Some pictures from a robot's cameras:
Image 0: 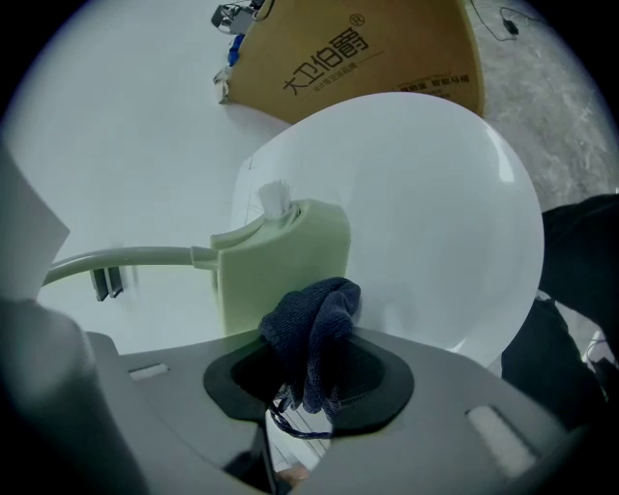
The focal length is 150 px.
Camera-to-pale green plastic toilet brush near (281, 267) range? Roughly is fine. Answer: 11 centimeters
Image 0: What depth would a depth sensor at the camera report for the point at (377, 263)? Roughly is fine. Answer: 12 centimeters
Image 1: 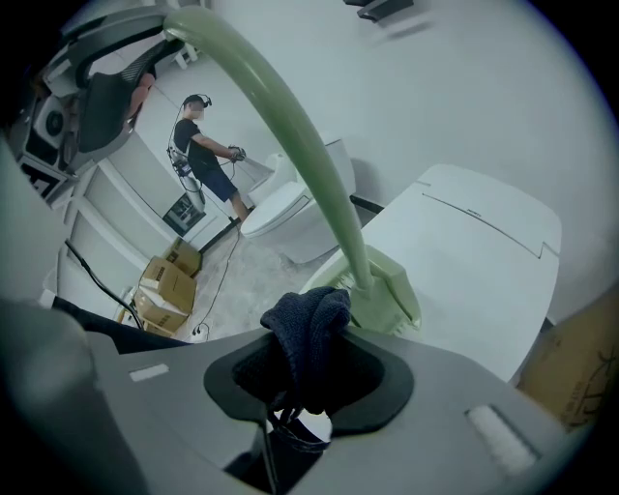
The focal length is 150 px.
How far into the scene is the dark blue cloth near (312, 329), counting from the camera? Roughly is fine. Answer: 8 centimeters
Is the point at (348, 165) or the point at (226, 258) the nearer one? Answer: The point at (348, 165)
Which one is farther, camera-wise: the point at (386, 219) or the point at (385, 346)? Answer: The point at (386, 219)
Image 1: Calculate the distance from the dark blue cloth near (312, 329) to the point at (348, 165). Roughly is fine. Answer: 81 centimeters
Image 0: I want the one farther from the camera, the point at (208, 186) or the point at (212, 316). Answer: The point at (212, 316)
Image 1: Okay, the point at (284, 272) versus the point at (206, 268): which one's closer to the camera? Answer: The point at (284, 272)
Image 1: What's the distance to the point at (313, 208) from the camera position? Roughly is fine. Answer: 76 centimeters
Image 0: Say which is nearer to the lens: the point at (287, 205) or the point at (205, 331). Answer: The point at (287, 205)
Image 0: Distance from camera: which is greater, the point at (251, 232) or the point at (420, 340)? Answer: The point at (251, 232)
